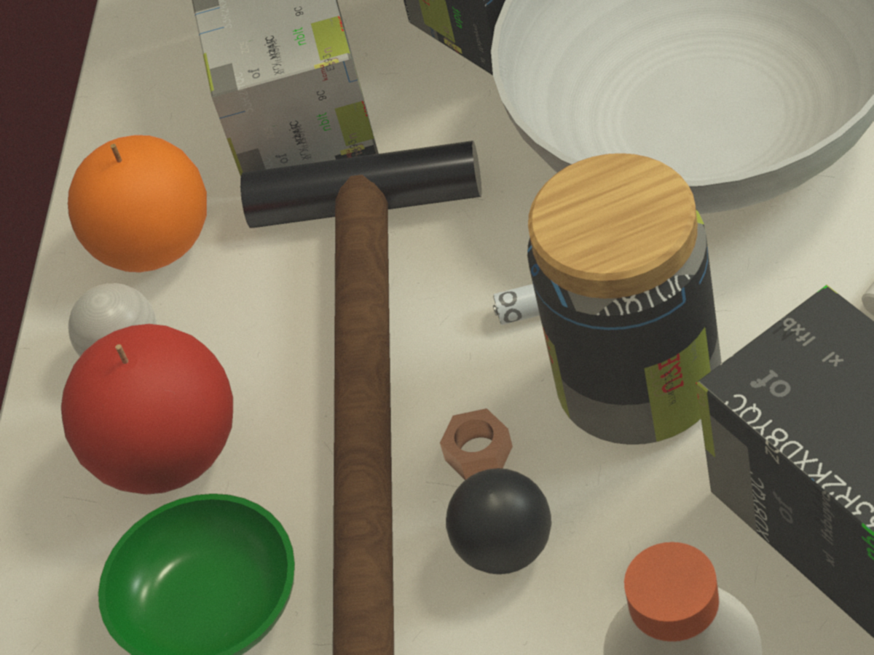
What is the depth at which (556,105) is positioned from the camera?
102.2cm

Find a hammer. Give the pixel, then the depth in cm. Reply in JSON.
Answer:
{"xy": [362, 351], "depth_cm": 94.1}

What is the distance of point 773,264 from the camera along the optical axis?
964 mm

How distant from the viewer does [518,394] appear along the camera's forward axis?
94.4cm

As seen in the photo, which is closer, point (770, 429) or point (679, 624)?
point (679, 624)

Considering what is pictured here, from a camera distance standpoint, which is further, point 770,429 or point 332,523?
point 332,523

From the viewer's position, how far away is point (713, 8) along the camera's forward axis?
105.1 centimetres

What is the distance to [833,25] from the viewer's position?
40.11 inches

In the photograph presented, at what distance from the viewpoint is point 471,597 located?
0.885 meters

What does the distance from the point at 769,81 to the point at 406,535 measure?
0.951 ft

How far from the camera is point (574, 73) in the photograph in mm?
1037

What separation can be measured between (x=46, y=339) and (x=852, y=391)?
38.9 cm

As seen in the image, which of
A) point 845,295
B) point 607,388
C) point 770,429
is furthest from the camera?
point 845,295

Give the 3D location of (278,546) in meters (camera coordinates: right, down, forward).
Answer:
(-0.065, 0.091, 0.898)

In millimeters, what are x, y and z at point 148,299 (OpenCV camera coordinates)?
(-135, -13, 1016)

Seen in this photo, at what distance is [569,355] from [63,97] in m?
1.338

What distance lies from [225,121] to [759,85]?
252 millimetres

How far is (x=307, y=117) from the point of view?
1015 millimetres
